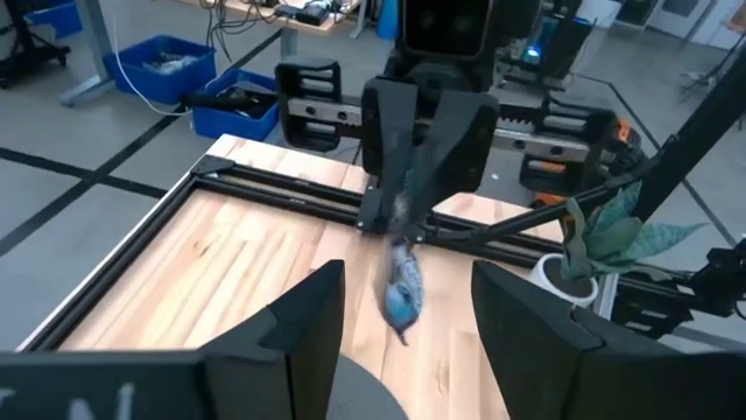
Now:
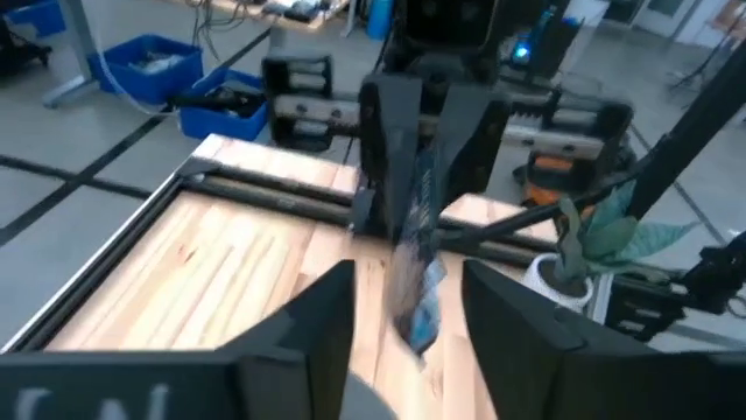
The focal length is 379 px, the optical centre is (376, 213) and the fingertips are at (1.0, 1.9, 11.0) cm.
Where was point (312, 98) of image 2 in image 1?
[321, 101]
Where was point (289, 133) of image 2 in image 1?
[299, 134]
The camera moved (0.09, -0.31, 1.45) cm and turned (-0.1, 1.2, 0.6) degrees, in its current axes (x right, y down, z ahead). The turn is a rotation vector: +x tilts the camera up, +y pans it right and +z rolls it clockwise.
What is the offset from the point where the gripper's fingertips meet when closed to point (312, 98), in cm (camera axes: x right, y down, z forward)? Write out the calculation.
In image 1: (321, 101)
Lens distortion: small
Corrected for the turn = (321, 101) rotated by (0.1, -1.2, -0.6) degrees = (312, 101)
Shift in y = 101 − 98 = 3 px, too small to triangulate
Estimated depth ≈ 20.5 cm
Right of the camera = (x − centre x) × depth / focal length = (312 − 376) × 20.5 / 379 = -3.5 cm
Down from the camera = (y − centre y) × depth / focal length = (98 − 213) × 20.5 / 379 = -6.2 cm
From the fingertips = (right, down, depth) − fingertips = (-3.5, -6.2, 20.5) − (1.0, 1.9, 11.0) = (-4.5, -8.1, 9.5) cm
Between the fingers? no
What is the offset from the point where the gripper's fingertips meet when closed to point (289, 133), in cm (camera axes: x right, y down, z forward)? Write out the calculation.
In image 1: (299, 134)
Lens distortion: small
Corrected for the turn = (299, 134) rotated by (0.1, -1.2, -0.6) degrees = (290, 134)
Shift in x = 290 − 289 = 1 px, too small to triangulate
Estimated depth ≈ 22.7 cm
Right of the camera = (x − centre x) × depth / focal length = (289 − 376) × 22.7 / 379 = -5.2 cm
Down from the camera = (y − centre y) × depth / focal length = (133 − 213) × 22.7 / 379 = -4.8 cm
From the fingertips = (right, down, depth) − fingertips = (-5.2, -4.8, 22.7) − (1.0, 1.9, 11.0) = (-6.2, -6.7, 11.7) cm
Between the fingers? no
